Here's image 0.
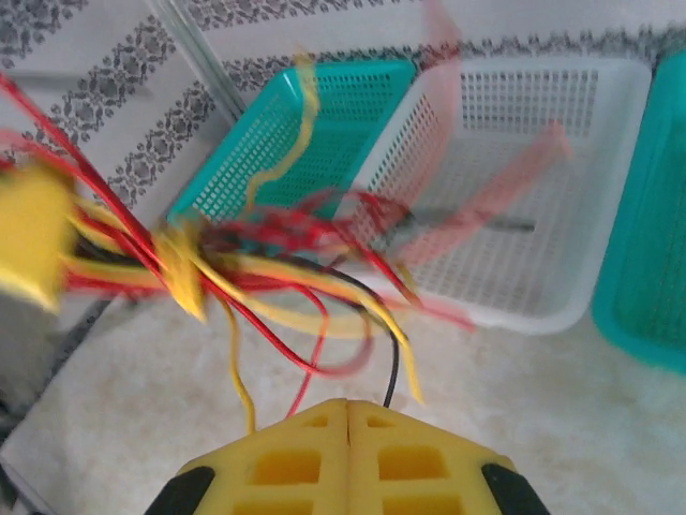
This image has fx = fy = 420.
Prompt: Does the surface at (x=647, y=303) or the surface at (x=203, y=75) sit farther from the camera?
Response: The more distant is the surface at (x=203, y=75).

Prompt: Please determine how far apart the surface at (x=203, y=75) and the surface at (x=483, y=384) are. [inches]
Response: They're about 30.3 in apart.

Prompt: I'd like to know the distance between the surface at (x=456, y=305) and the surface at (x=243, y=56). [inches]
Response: It's about 26.2 in.

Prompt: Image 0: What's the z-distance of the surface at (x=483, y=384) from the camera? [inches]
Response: Around 16.6 in.

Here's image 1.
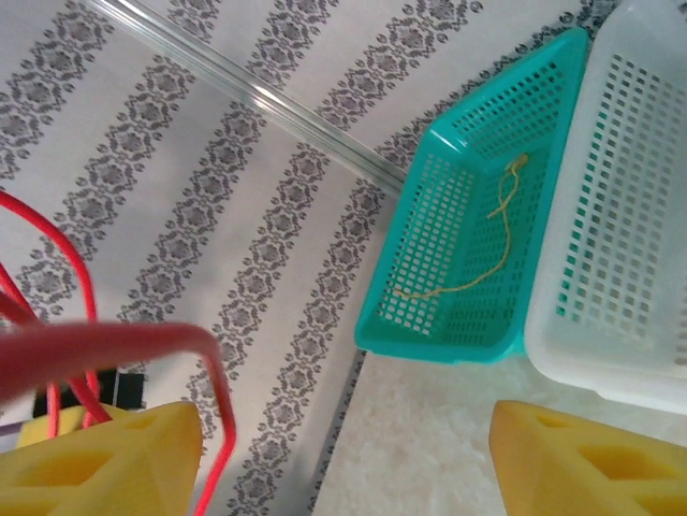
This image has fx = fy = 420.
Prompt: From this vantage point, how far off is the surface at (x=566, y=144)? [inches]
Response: Roughly 14.0 in from the viewpoint.

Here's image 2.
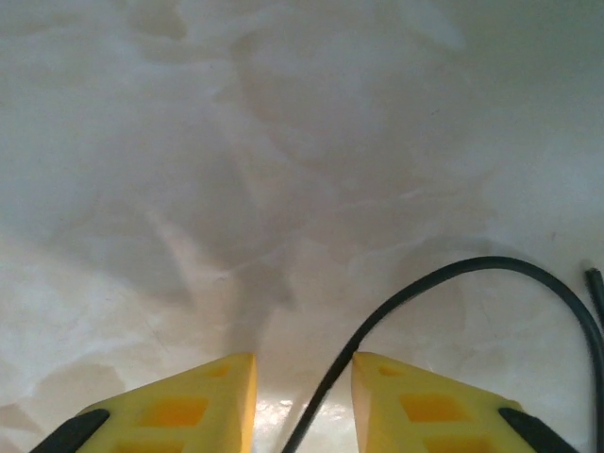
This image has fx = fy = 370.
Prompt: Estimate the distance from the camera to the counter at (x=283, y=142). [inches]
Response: The counter at (x=283, y=142) sits about 3.8 in away.

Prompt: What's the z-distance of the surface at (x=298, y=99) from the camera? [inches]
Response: About 3.7 in.

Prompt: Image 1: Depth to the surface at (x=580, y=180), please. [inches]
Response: Depth: 13.2 in.

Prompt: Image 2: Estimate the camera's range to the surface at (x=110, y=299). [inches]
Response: Maybe 4.0 in.

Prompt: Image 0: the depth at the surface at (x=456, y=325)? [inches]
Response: It's 18.4 in away.

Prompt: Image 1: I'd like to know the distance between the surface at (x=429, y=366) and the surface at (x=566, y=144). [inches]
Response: About 12.3 in apart.

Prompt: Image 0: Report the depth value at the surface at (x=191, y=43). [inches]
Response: The surface at (x=191, y=43) sits about 31.1 in away.

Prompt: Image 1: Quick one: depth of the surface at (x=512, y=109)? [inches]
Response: The depth is 20.5 in.

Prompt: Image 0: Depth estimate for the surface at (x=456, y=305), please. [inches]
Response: Estimated at 14.4 in.

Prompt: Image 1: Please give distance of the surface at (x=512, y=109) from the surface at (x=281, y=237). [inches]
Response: I get 16.4 in.

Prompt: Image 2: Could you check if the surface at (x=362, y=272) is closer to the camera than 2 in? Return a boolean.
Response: false

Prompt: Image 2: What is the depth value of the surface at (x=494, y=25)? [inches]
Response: The depth is 3.6 in.

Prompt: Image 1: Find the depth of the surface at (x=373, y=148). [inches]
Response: It's 31.5 in away.

